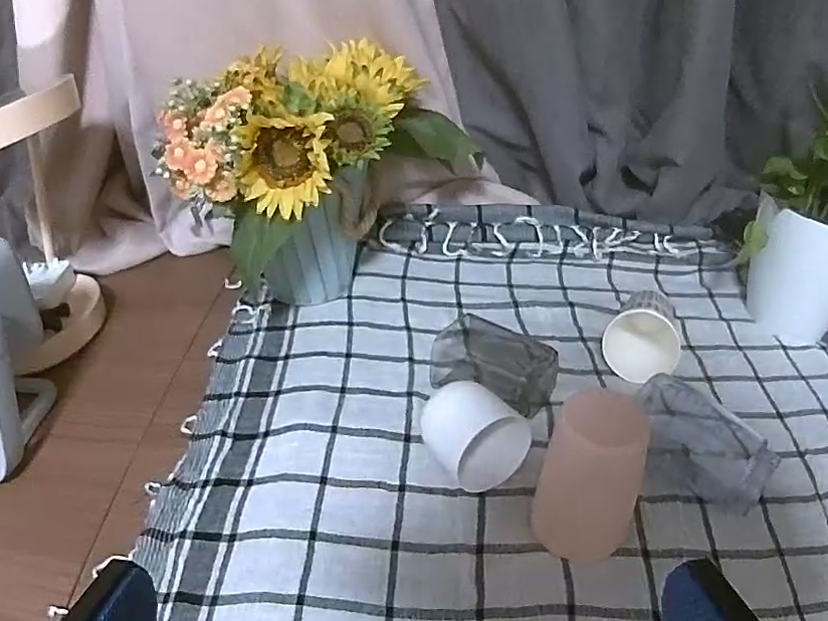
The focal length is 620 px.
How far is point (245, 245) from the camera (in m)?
0.545
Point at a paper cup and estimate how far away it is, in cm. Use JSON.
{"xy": [642, 344], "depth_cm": 53.0}
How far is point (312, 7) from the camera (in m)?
0.583
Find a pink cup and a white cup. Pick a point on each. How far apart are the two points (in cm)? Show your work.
Pink cup: pixel (592, 475), depth ~ 35.9 cm
White cup: pixel (479, 438), depth ~ 42.7 cm
Gap in the image plane ~ 6.4 cm
Depth gap = 42.7 - 35.9 = 6.8 cm
Straight-line distance = sqrt(gap in the image plane**2 + depth gap**2) = sqrt(6.4**2 + 6.8**2) = 9.3 cm
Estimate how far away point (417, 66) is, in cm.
62.0
